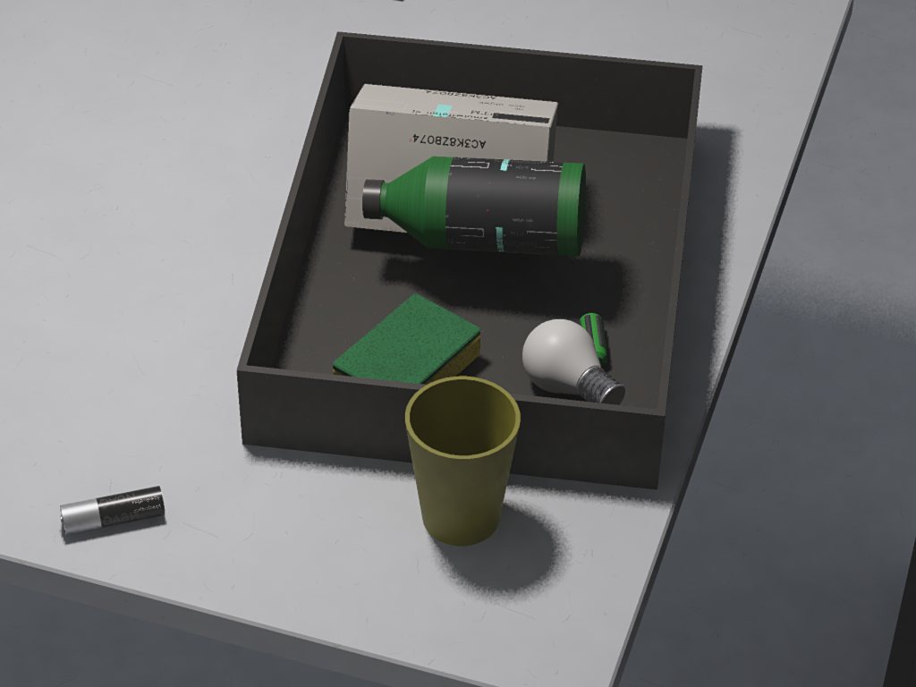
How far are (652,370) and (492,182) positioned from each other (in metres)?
0.184

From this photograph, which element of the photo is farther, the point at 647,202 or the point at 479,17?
the point at 479,17

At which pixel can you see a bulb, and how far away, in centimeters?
[568, 363], 168.8 centimeters

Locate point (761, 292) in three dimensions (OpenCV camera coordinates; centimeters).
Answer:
(37.6, -6.3, 290.1)

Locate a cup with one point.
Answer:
(462,481)

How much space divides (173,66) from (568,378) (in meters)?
0.526

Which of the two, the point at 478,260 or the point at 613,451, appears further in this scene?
the point at 478,260

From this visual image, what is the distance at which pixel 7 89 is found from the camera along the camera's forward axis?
1.984 meters

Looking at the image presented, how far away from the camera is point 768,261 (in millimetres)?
2943

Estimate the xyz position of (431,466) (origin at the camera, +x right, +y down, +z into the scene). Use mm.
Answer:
(-18, 82, 1560)

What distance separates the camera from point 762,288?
2.907m

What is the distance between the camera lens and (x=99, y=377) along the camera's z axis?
1737mm

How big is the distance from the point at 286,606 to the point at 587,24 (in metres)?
0.700

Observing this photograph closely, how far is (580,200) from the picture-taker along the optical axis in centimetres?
174.1

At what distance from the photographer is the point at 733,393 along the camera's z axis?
9.102 ft

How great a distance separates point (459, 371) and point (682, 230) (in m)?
0.198

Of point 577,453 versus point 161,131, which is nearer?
point 577,453

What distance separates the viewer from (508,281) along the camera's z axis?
1.813 metres

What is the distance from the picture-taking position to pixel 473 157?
1.786 m
